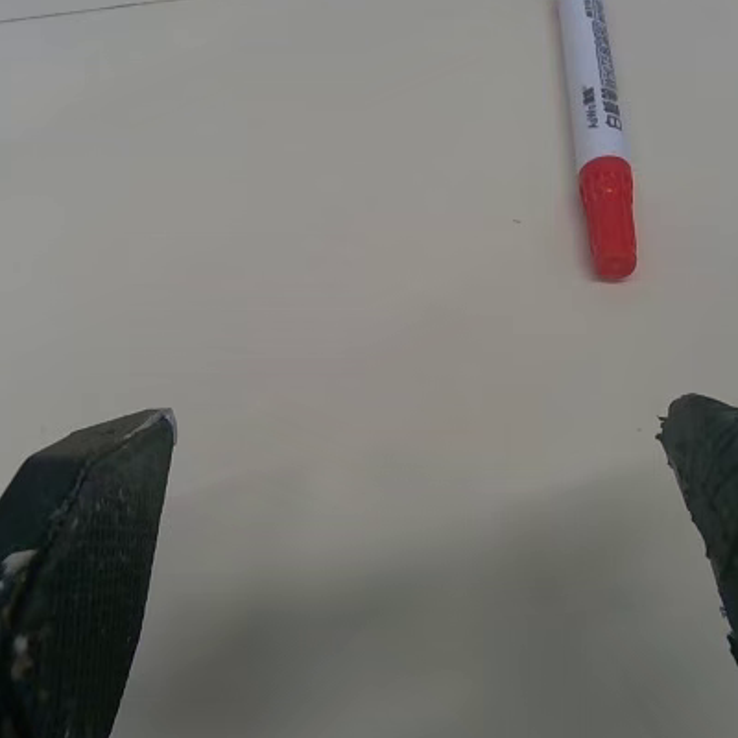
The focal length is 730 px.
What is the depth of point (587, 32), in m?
0.216
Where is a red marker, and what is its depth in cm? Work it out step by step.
Pixel: (600, 115)
Edges: (570, 127), (622, 119)
Apparent size = √((622 - 570)² + (127 - 119)²) = 53 px
Actual size ≈ 1.3 cm
Distance = focal length × actual size / apparent size = 730 × 1.3 / 53 = 17.9 cm
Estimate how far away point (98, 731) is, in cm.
7.2
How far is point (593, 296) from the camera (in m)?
0.172
